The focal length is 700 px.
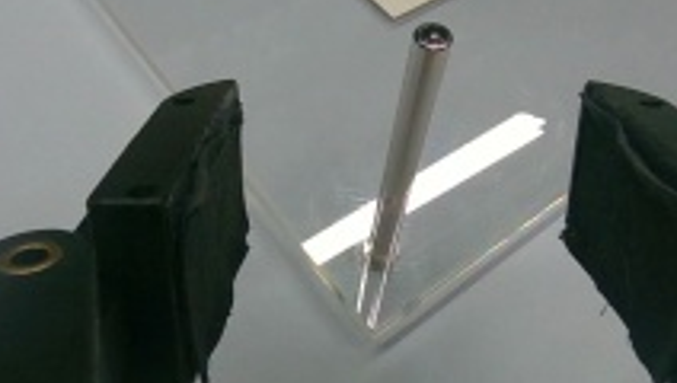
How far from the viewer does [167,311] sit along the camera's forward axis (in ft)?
0.262

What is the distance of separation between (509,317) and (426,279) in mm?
20

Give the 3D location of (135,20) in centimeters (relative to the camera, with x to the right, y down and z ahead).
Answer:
(-5.7, -4.9, 19.7)

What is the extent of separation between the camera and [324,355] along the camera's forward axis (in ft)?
0.479

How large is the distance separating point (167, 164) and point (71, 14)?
135 millimetres

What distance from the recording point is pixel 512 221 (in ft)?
0.545

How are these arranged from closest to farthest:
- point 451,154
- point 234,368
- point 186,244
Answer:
point 186,244, point 234,368, point 451,154

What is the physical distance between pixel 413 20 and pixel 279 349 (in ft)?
0.350

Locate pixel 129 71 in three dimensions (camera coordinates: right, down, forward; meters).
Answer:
(-0.056, -0.032, 0.187)

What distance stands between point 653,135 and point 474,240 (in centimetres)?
7.9

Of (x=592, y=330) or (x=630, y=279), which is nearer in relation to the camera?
(x=630, y=279)

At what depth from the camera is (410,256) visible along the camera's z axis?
160mm

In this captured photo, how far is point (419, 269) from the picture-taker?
0.158m

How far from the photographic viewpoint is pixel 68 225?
16.0 cm

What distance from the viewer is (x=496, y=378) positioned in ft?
0.475

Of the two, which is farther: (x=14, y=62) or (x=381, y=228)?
(x=14, y=62)

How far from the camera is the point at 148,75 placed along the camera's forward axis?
0.186 meters

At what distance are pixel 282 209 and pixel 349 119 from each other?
0.032m

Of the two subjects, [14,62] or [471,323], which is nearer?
[471,323]

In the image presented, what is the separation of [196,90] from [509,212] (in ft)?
0.299

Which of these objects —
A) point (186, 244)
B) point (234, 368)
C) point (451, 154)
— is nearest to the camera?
point (186, 244)

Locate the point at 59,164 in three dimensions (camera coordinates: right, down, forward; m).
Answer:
(-0.067, -0.007, 0.169)

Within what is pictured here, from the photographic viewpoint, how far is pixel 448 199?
0.554 ft
